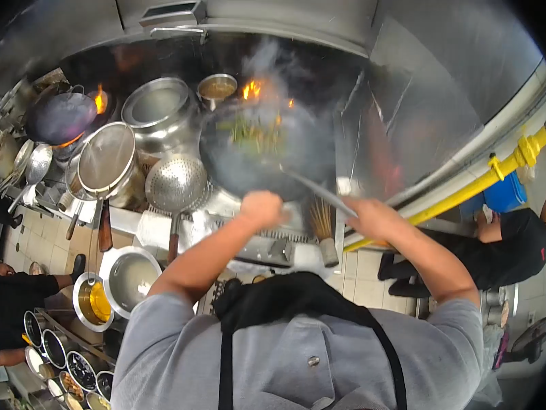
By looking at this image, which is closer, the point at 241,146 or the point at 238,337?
the point at 238,337

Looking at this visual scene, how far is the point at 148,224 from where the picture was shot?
0.61 metres

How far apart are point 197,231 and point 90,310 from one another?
2.463 ft

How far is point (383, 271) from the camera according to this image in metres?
1.43

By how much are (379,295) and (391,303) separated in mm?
172

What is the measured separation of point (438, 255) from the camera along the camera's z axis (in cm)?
27.5

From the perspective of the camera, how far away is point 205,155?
60.3 cm

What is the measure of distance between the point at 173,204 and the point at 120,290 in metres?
0.43

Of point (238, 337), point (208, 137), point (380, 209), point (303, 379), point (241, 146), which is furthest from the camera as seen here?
point (241, 146)

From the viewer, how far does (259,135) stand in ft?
2.40

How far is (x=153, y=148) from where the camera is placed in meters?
0.80

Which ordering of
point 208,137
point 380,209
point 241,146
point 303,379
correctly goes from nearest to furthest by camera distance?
point 303,379
point 380,209
point 208,137
point 241,146

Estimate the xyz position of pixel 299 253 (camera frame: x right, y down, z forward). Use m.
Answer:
(0.086, 0.154, 0.655)

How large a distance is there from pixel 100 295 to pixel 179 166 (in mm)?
732

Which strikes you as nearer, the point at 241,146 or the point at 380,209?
the point at 380,209

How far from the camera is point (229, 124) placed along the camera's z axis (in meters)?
0.66

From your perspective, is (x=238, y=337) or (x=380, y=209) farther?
(x=380, y=209)

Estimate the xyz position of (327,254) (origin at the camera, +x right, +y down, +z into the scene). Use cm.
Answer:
(17.2, 15.1, 62.8)

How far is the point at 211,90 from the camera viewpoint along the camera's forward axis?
85.8cm

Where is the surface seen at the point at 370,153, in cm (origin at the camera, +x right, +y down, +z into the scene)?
(33.2, -17.4, 64.4)

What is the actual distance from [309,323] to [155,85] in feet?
3.25

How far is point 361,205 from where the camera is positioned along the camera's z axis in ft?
1.19

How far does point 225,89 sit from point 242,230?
75.6 centimetres
